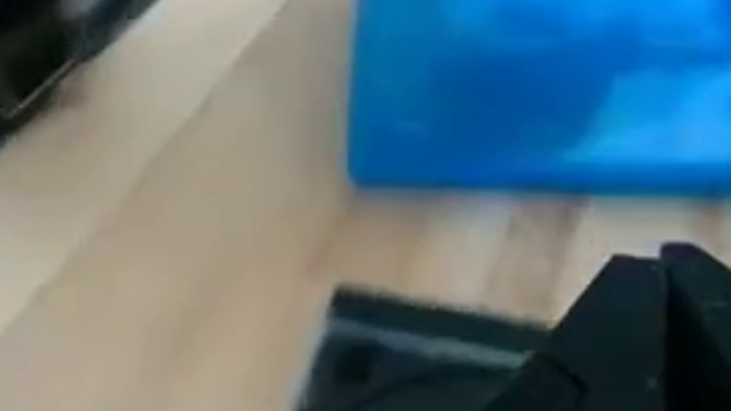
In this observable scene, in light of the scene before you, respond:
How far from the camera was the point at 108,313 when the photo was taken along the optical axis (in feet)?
0.896

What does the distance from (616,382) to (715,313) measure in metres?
0.018

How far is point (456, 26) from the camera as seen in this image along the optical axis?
0.330 m

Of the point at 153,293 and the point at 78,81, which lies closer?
the point at 153,293

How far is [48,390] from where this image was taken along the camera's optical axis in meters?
0.257

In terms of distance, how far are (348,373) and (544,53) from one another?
139 millimetres

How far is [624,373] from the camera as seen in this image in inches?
2.76

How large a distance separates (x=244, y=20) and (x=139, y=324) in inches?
5.66

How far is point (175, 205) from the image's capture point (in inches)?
11.84

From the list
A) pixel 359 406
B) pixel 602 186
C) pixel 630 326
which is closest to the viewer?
pixel 630 326

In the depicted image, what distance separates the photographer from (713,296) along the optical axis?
8.5 centimetres

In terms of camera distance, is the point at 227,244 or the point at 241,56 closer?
the point at 227,244

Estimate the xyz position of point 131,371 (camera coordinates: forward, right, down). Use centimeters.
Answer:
(26.1, -5.9, 4.3)

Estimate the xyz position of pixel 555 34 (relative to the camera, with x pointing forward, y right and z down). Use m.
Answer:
(0.326, 0.070, -0.063)

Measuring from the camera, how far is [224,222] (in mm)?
297

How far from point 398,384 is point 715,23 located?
0.188 meters

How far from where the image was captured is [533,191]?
305 millimetres

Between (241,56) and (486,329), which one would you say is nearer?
(486,329)

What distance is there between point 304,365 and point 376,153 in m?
0.078

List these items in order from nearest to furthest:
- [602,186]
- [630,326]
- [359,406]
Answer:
[630,326]
[359,406]
[602,186]

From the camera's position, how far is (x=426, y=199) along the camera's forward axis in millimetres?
304

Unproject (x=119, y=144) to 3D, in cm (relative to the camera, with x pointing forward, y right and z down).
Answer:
(31.9, -7.8, -2.1)

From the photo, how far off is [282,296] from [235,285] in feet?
0.047
